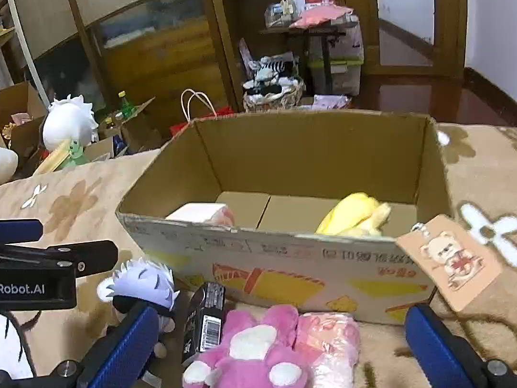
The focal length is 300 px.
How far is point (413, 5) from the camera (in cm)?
139.7
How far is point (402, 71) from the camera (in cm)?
171.5
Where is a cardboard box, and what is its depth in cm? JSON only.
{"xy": [282, 169], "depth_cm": 31.5}
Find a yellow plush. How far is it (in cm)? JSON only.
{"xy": [359, 215], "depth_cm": 19.4}
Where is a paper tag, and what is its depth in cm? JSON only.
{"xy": [451, 258], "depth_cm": 12.7}
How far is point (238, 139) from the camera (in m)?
0.299
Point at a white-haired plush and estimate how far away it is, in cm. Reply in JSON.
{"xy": [69, 117], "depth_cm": 80.7}
